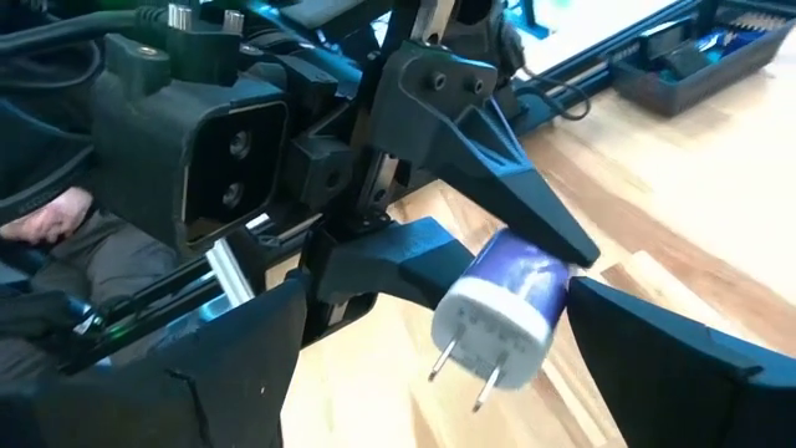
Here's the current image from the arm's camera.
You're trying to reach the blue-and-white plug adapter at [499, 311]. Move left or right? right
